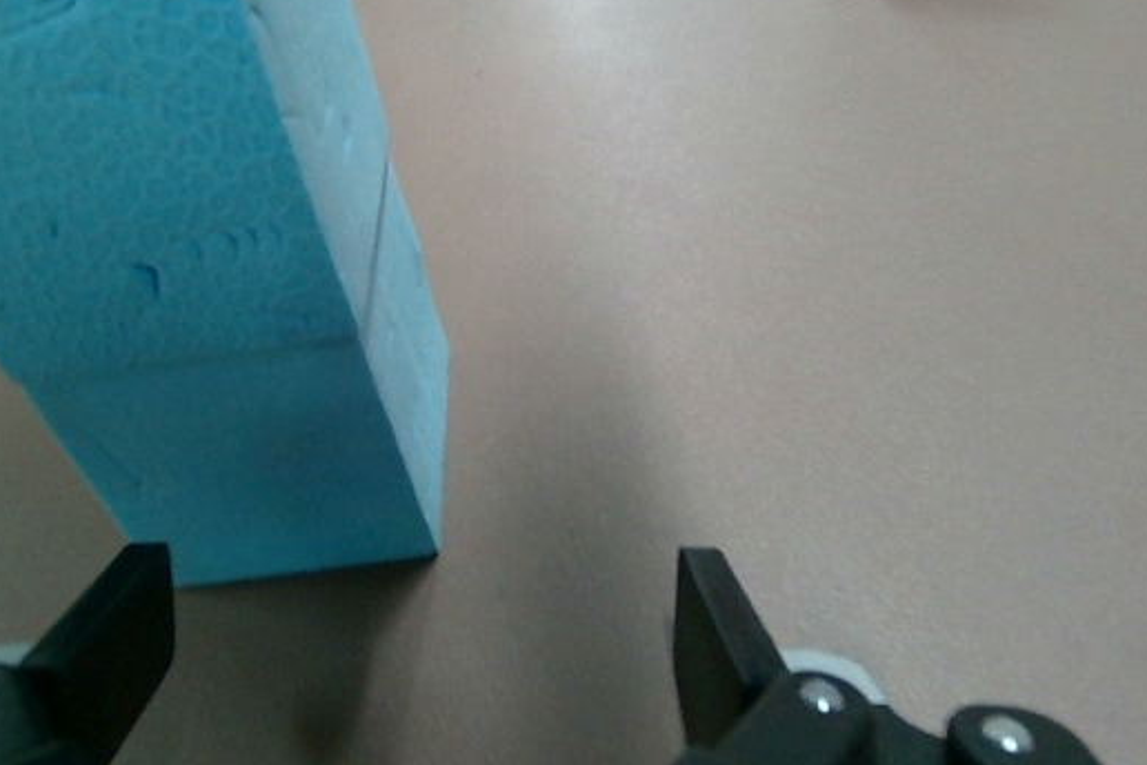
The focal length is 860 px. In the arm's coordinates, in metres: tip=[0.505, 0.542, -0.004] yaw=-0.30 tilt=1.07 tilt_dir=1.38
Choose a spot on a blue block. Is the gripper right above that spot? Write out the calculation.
Blue block: at (107, 107)
Spot straight below the gripper: (443, 590)
Gap right in the picture: about -0.019 m
Gap up in the picture: about 0.005 m
Picture right, in the arm's axes = (cos(yaw), sin(yaw)) = (cos(-0.30), sin(-0.30)) = (0.955, -0.296)
Picture up, in the arm's axes = (-sin(yaw), cos(yaw)) = (0.296, 0.955)
Move = gap right * picture right + gap up * picture up = -0.019 * (0.955, -0.296) + 0.005 * (0.296, 0.955) = (-0.017, 0.010) m
New position = tip + move = (0.505, 0.542) + (-0.017, 0.010) = (0.488, 0.552) m
Distance to move = sqrt((-0.017)^2 + 0.010^2) = 0.01972 m
Lined up (within 0.02 m)? 0.01972 < 0.02, so yes
